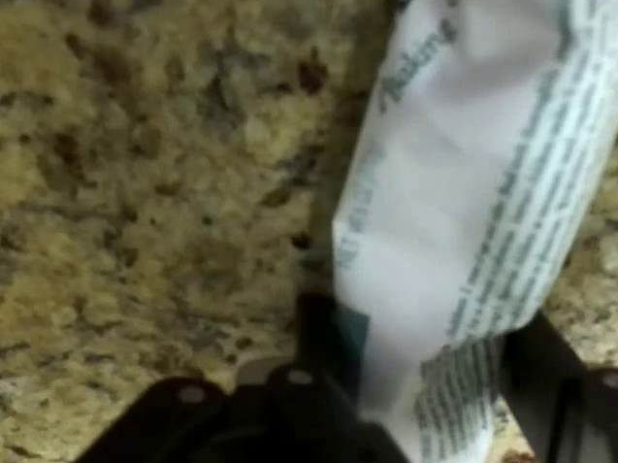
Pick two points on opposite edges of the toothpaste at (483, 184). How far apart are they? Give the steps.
Real span ≈ 4.3 cm
Endpoints: (355, 147), (584, 214)
Apparent span = sqrt((584 - 355)^2 + (214 - 147)^2) = 239 px
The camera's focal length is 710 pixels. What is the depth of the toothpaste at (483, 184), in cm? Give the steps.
Depth = focal length * real span / apparent span = 710 * 4.3 / 239 = 12.8 cm
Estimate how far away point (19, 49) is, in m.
0.136
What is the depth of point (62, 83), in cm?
14.0
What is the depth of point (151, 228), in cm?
15.9
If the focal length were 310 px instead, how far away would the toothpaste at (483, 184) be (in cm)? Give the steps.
Depth = focal length * real span / apparent span = 310 * 4.3 / 239 = 5.6 cm
